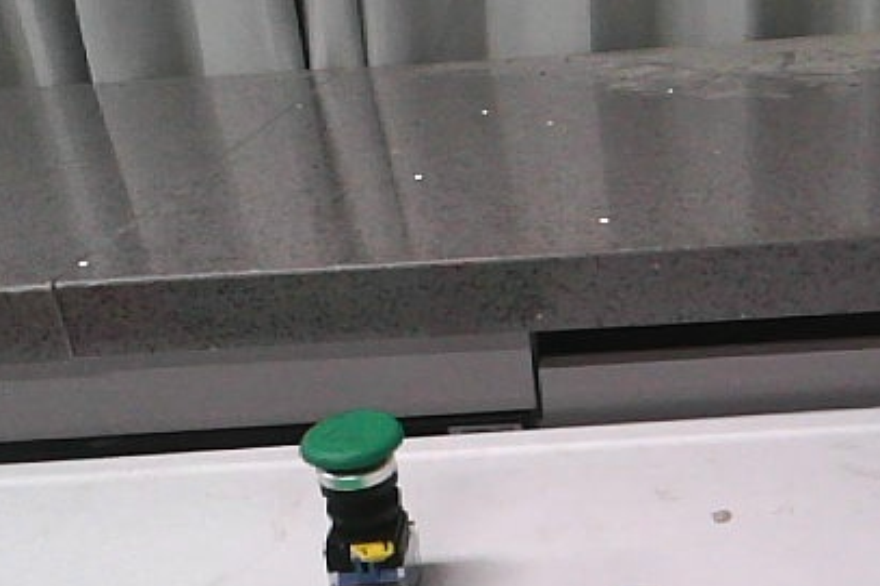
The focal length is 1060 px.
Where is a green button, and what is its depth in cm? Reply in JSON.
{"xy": [355, 440], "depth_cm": 39.8}
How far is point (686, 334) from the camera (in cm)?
55.9
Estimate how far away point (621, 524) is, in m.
0.476
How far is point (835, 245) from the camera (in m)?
0.512
